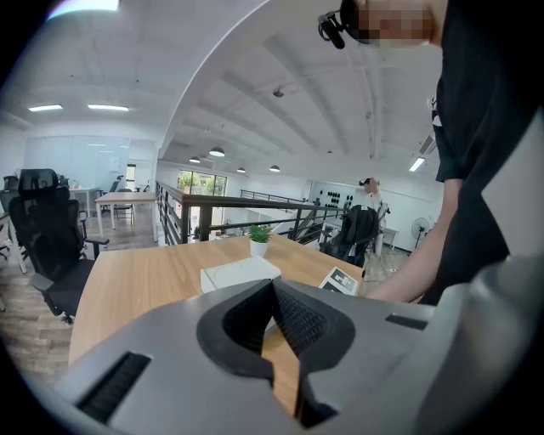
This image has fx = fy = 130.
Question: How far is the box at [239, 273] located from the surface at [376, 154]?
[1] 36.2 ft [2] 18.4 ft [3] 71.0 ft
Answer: 2

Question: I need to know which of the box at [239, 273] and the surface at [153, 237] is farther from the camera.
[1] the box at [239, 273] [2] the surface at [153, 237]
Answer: 2

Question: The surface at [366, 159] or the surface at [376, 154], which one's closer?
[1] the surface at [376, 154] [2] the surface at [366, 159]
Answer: 1

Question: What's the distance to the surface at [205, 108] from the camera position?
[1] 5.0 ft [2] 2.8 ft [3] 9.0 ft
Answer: 3

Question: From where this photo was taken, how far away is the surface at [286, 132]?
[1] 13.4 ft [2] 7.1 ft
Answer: 1

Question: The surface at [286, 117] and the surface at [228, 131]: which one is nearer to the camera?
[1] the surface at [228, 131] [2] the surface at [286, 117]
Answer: 2

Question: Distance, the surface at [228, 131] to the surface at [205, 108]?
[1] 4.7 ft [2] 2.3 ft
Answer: 1

